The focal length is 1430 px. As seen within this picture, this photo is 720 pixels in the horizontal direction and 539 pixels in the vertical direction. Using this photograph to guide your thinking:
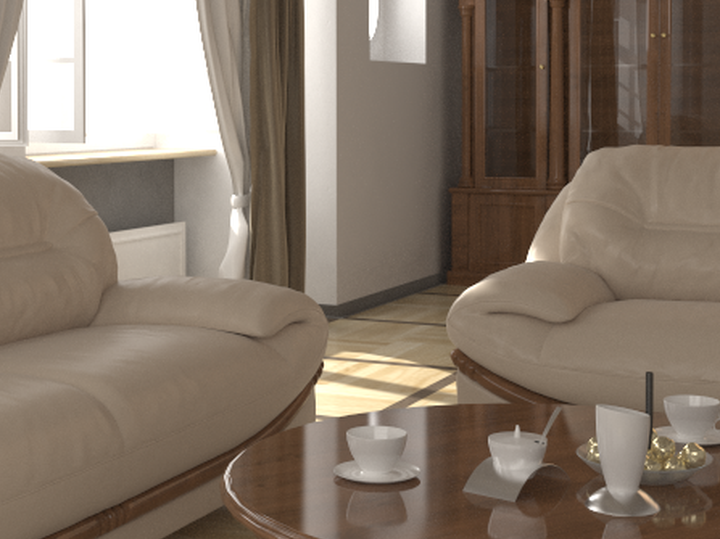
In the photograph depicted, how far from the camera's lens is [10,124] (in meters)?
5.33

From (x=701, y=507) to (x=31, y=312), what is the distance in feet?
5.81

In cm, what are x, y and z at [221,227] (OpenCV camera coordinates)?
(-69, -21, 710)

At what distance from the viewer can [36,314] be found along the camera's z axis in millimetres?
3493

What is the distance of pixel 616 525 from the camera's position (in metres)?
2.25

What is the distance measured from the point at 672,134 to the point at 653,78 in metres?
0.32

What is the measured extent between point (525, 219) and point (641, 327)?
417 cm

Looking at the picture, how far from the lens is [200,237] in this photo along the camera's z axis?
7.16 meters

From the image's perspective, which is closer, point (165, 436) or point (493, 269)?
point (165, 436)

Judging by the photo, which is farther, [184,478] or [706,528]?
[184,478]

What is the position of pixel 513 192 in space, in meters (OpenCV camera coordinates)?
(0.84, -0.43, 7.92)

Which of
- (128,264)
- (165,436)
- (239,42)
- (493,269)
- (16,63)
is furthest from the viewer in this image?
(493,269)

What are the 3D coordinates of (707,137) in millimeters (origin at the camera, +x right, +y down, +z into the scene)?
(1813, -695, 7551)

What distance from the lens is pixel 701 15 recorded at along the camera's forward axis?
295 inches

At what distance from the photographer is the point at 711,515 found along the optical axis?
2.30 m

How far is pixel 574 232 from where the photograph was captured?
438 cm

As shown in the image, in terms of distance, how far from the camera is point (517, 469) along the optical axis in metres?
2.42

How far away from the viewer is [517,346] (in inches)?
153

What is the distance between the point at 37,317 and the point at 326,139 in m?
3.46

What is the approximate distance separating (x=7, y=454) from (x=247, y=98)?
3977 millimetres

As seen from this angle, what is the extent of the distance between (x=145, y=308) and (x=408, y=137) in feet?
13.5

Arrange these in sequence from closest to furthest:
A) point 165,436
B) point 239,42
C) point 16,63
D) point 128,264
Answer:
point 165,436
point 16,63
point 239,42
point 128,264

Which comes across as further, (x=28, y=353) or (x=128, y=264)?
(x=128, y=264)
